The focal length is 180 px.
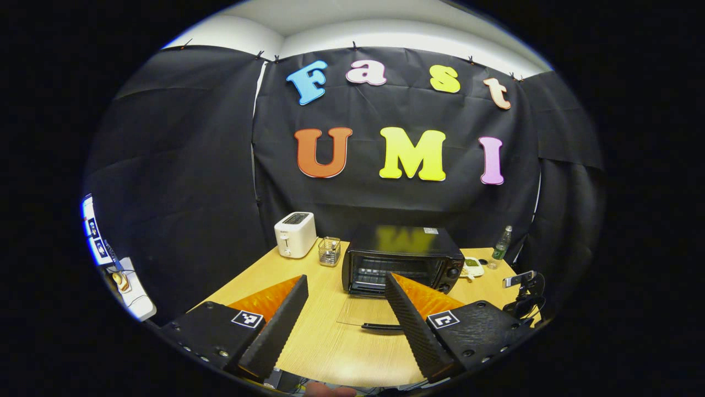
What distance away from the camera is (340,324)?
33.5cm

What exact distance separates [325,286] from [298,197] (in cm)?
56.0

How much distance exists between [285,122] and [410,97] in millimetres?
677

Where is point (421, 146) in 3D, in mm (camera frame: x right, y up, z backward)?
(331, 306, -751)

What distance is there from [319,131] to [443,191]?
69.7cm

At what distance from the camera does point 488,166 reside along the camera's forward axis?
0.678 metres

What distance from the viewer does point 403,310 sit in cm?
9.4

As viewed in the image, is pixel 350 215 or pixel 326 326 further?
pixel 350 215

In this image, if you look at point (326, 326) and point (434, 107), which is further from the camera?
point (434, 107)

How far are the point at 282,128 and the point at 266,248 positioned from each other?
82.0 centimetres

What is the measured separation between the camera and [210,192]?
25.53 inches

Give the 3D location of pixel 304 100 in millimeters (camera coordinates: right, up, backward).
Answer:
(-255, 637, -789)

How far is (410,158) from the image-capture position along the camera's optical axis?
77.2cm

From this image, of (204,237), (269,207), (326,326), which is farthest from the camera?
(269,207)

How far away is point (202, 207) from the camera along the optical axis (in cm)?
61.6

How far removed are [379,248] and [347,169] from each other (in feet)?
1.734

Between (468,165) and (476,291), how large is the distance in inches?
25.66

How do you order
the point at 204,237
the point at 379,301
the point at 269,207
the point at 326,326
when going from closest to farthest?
the point at 326,326
the point at 379,301
the point at 204,237
the point at 269,207

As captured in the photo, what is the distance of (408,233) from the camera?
19.60 inches

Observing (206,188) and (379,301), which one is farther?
(206,188)

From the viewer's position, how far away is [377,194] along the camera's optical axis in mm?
826

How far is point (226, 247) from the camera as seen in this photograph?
74.0cm

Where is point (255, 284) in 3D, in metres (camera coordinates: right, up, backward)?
(-0.310, -0.298, -0.453)
